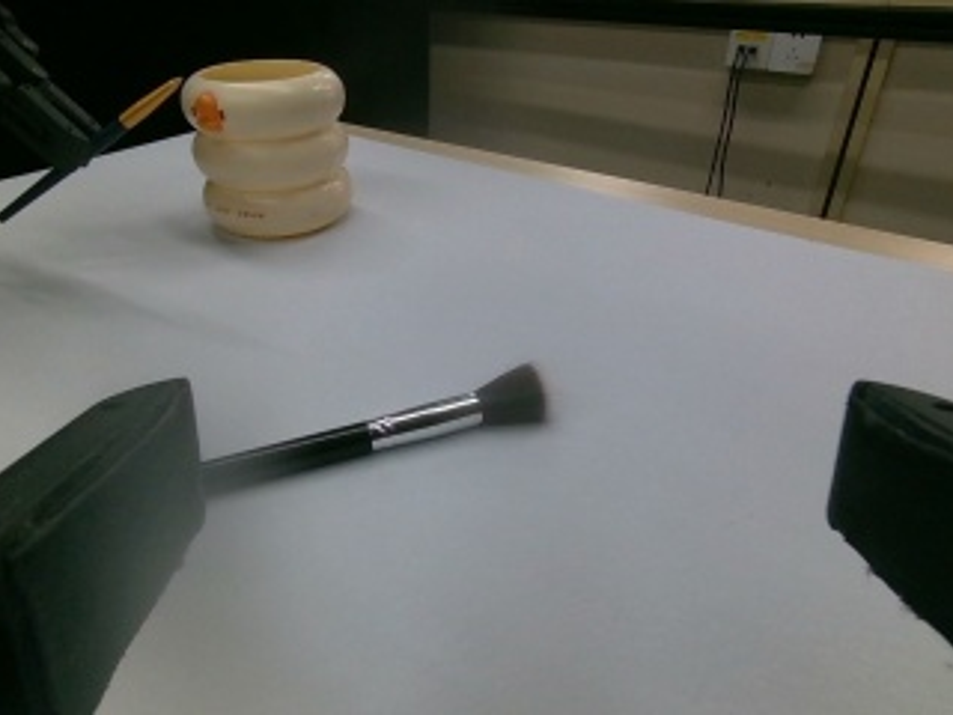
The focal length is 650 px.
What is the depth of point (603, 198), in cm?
48.8
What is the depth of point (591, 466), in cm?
24.5
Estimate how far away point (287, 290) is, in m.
0.371
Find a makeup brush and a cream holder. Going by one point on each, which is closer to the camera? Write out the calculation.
Makeup brush: at (504, 403), depth ≈ 26.3 cm
Cream holder: at (263, 105), depth ≈ 37.9 cm
Compare the depths: 26.3 < 37.9
Closer to the camera: makeup brush
